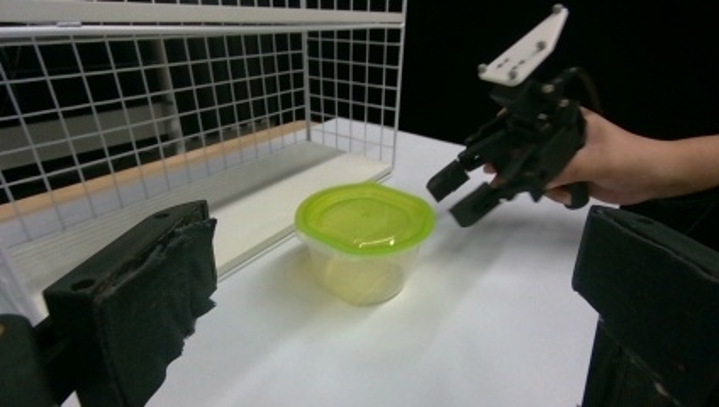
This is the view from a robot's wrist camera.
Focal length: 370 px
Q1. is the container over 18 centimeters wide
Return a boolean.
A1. False

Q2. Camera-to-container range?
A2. 29.1 centimeters.

